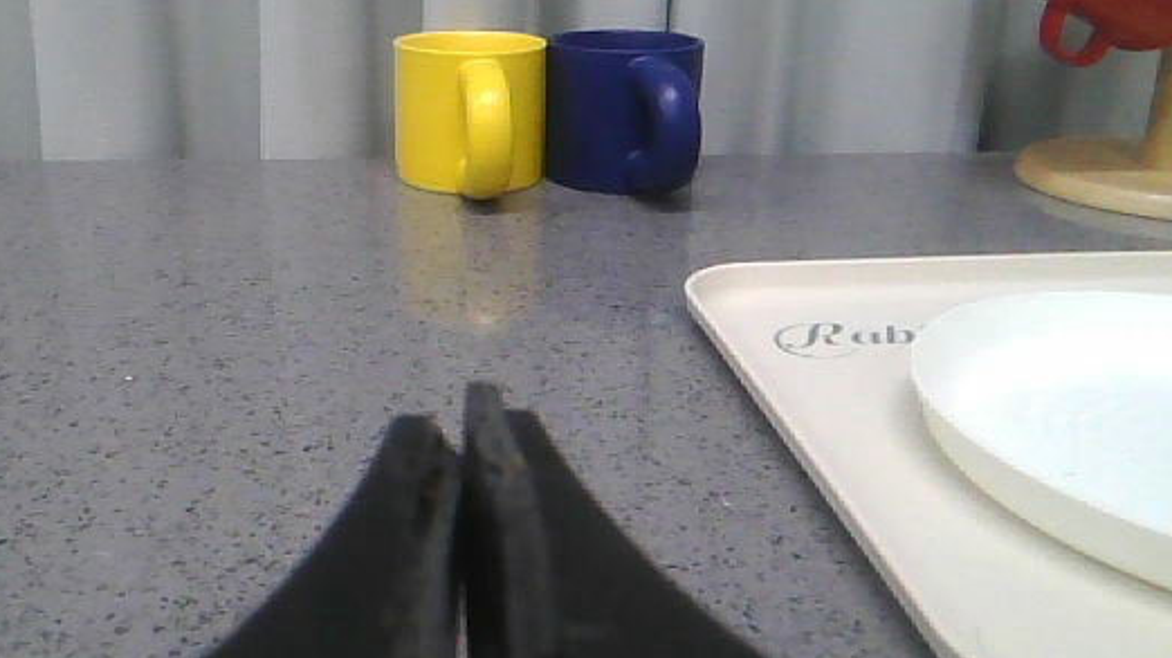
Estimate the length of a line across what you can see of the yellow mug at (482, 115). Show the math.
Actual size ~ 8.2 cm
Edge pixels: (396, 115), (542, 115)
Size in the image = 542 - 396 = 146 px
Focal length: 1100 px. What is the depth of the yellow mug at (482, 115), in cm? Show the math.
Distance = focal length * actual size / size in the image = 1100 * 8.2 / 146 = 61.8 cm
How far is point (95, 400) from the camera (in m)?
0.37
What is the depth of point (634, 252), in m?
0.52
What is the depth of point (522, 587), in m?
0.08
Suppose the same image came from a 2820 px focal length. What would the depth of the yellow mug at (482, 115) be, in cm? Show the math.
Distance = focal length * actual size / size in the image = 2820 * 8.2 / 146 = 158.4 cm
